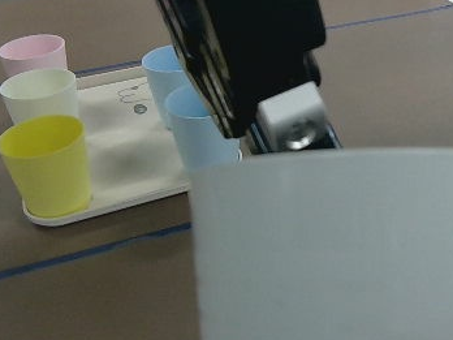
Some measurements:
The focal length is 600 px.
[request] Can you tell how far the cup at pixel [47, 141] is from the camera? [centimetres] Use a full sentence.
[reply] The cup at pixel [47, 141] lies at roughly 59.0 cm from the camera.
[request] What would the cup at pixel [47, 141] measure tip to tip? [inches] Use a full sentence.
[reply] The real-world length of the cup at pixel [47, 141] comes to approximately 3.8 in.
